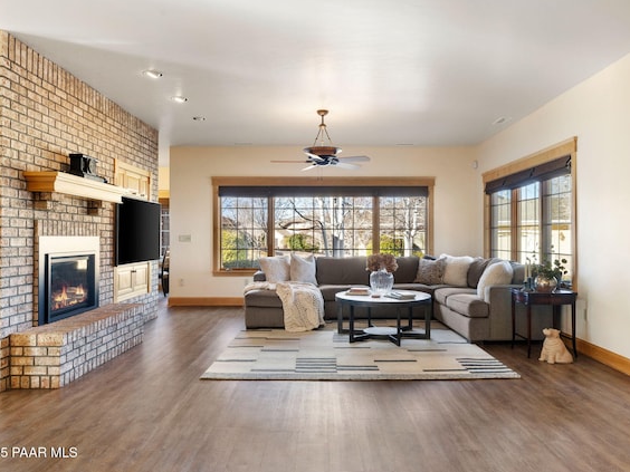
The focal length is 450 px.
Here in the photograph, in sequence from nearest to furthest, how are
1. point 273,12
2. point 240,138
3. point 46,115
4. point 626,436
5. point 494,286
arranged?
point 626,436 → point 273,12 → point 46,115 → point 494,286 → point 240,138

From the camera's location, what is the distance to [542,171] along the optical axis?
538cm

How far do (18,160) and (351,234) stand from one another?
211 inches

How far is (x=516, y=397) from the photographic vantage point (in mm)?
3278

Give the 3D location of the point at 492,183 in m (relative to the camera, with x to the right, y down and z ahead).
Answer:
(2.79, -0.83, 7.11)

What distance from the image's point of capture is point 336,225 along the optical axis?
26.6 feet

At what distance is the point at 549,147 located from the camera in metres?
5.29

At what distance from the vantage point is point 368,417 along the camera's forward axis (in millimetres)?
2916

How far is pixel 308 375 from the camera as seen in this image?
12.4 ft

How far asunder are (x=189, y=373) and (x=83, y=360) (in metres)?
0.90

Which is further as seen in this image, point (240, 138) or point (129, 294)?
point (240, 138)

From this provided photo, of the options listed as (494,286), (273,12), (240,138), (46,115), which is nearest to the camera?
(273,12)

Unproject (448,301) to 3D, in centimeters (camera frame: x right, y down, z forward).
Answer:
(167, 82, 565)

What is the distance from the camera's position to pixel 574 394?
334cm

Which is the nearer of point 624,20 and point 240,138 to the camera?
point 624,20

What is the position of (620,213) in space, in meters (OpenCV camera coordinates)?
(2.71, -0.20, 3.98)

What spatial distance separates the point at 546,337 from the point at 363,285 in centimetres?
305

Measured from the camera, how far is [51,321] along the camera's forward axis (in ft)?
13.5

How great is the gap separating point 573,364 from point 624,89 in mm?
2499

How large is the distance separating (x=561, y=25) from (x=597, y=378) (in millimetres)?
2810

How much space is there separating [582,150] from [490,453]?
348 cm

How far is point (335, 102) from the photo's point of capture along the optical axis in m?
5.23

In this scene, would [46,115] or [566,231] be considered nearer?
[46,115]
